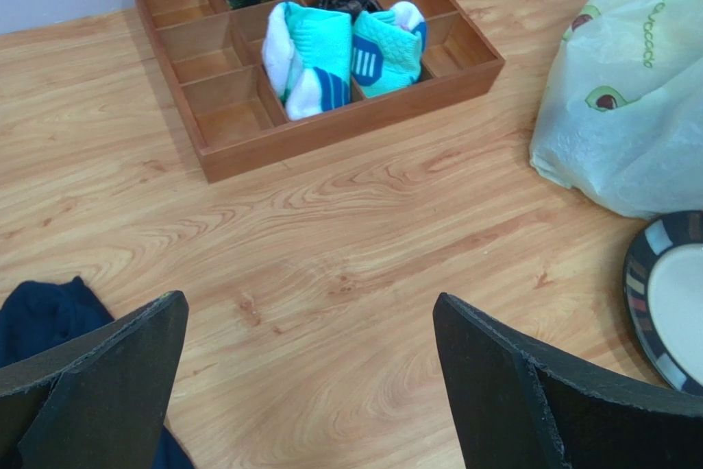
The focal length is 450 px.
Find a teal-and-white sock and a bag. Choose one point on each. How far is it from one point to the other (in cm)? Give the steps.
Teal-and-white sock: at (389, 42), depth ≈ 43.8 cm
Bag: at (638, 139), depth ≈ 42.1 cm
Difference across the image ≈ 25.7 cm
Depth difference = 43.8 − 42.1 = 1.7 cm
Total distance = √(difference across the image² + depth difference²) = √(25.7² + 1.7²) = 25.8 cm
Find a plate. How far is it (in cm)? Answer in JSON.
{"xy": [684, 258], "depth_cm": 44.7}
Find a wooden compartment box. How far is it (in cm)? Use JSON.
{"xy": [206, 36], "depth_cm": 50.0}
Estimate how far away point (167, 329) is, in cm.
13.0
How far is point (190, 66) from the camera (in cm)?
50.7
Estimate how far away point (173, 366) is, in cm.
13.8
